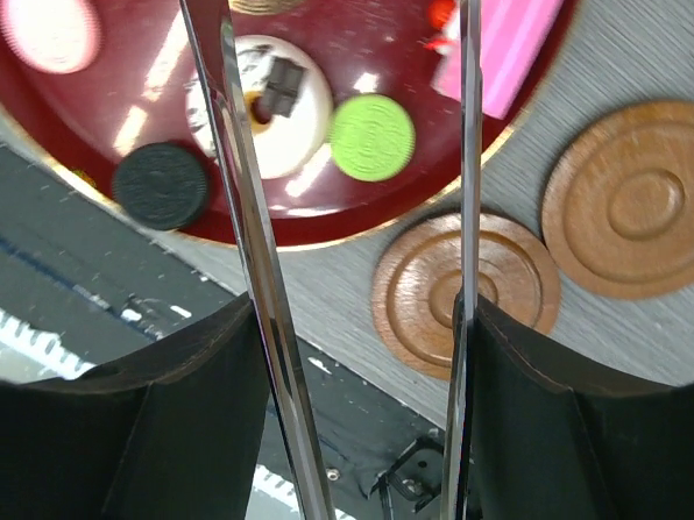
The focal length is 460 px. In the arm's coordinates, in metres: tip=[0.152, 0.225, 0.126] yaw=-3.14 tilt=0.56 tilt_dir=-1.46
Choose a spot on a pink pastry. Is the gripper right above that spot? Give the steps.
Pink pastry: at (50, 28)
Spot straight below the gripper: (381, 220)
Offset right in the picture ≈ -0.165 m
Offset up in the picture ≈ 0.091 m
Picture right, in the arm's axes = (cos(yaw), sin(yaw)) = (cos(-3.14), sin(-3.14)) = (-1.000, -0.002)
Picture up, in the arm's axes = (-sin(yaw), cos(yaw)) = (0.002, -1.000)
Move = offset right × picture right + offset up × picture up = -0.165 × (-1.000, -0.002) + 0.091 × (0.002, -1.000) = (0.165, -0.091) m
Target = tip + move = (0.152, 0.225) + (0.165, -0.091) = (0.317, 0.134) m
Length of the move = √(0.165² + (-0.091)²) = 0.188 m
Lined up (within 0.02 m)? 0.188 ≥ 0.02, so no
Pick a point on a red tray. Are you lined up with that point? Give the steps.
Red tray: at (361, 22)
Spot straight below the gripper: (381, 220)
Offset right in the picture ≈ -0.012 m
Offset up in the picture ≈ 0.095 m
Picture right, in the arm's axes = (cos(yaw), sin(yaw)) = (cos(-3.14), sin(-3.14)) = (-1.000, -0.002)
Picture up, in the arm's axes = (-sin(yaw), cos(yaw)) = (0.002, -1.000)
Move = offset right × picture right + offset up × picture up = -0.012 × (-1.000, -0.002) + 0.095 × (0.002, -1.000) = (0.012, -0.095) m
Target = tip + move = (0.152, 0.225) + (0.012, -0.095) = (0.164, 0.130) m
Length of the move = √(0.012² + (-0.095)²) = 0.096 m
Lined up (within 0.02 m)? 0.096 ≥ 0.02, so no
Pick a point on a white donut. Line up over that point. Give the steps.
White donut: at (285, 142)
Spot straight below the gripper: (381, 220)
Offset right in the picture ≈ -0.044 m
Offset up in the picture ≈ 0.040 m
Picture right, in the arm's axes = (cos(yaw), sin(yaw)) = (cos(-3.14), sin(-3.14)) = (-1.000, -0.002)
Picture up, in the arm's axes = (-sin(yaw), cos(yaw)) = (0.002, -1.000)
Move = offset right × picture right + offset up × picture up = -0.044 × (-1.000, -0.002) + 0.040 × (0.002, -1.000) = (0.044, -0.040) m
Target = tip + move = (0.152, 0.225) + (0.044, -0.040) = (0.196, 0.185) m
Length of the move = √(0.044² + (-0.040)²) = 0.059 m
Lined up already (within 0.02 m)? 0.059 ≥ 0.02, so no
